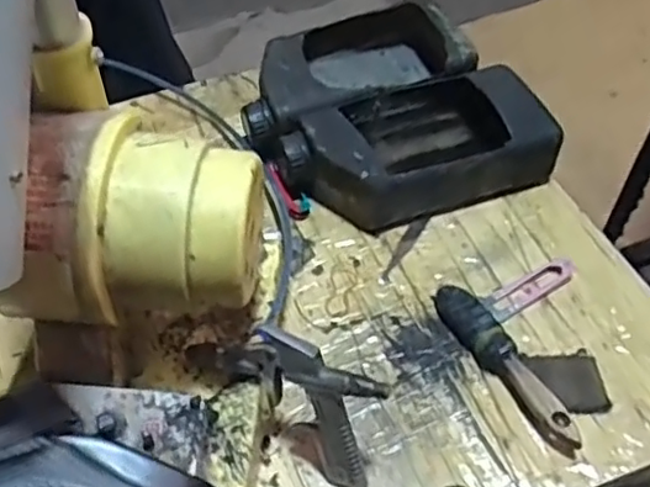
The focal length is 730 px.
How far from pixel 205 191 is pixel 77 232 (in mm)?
70

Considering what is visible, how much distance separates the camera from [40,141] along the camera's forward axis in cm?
37.8

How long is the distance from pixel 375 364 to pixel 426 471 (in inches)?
3.43

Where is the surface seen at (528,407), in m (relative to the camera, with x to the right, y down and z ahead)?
(0.140, 0.113, 0.519)

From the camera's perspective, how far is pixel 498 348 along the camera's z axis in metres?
0.534

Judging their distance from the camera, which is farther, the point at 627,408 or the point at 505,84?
the point at 505,84

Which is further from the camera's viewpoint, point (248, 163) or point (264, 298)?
point (264, 298)

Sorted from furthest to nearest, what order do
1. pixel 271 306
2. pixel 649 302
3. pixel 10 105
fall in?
1. pixel 649 302
2. pixel 271 306
3. pixel 10 105

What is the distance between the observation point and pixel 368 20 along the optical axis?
761mm

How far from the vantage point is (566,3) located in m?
1.686

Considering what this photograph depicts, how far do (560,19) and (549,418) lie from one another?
141.6 centimetres

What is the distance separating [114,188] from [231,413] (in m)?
0.169

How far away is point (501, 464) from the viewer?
19.87 inches

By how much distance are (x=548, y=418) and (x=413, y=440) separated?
91 mm

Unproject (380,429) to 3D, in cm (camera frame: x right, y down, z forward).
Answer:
(3.9, 13.1, 52.0)

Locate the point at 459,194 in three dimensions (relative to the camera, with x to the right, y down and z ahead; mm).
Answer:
(113, -42, 627)

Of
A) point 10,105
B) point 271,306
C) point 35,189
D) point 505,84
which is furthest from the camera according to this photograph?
point 505,84

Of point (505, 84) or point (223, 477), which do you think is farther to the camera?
point (505, 84)

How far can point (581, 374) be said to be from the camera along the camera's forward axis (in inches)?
21.33

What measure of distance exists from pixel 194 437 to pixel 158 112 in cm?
39.5

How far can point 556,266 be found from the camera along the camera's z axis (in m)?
0.607

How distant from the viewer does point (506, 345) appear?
535 mm

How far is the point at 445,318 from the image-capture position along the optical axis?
0.575 m
